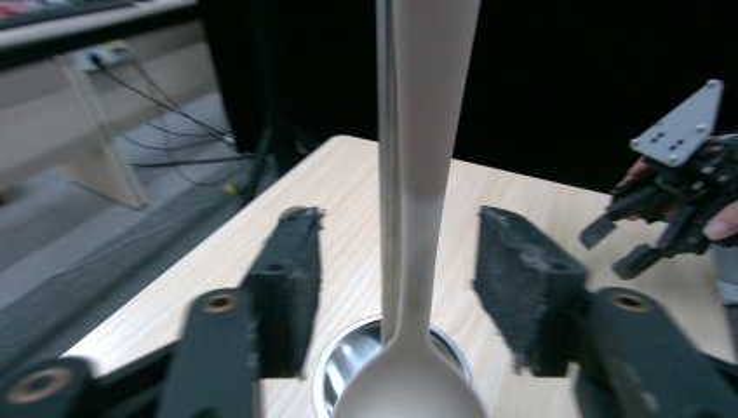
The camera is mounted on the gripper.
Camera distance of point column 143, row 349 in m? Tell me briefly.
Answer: Around 0.38 m.
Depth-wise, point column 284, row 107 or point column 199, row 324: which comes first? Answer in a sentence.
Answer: Point column 199, row 324 is nearer the lens.
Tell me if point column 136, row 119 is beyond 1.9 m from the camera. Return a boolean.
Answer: false
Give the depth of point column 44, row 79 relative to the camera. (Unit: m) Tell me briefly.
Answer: 1.08 m from the camera.
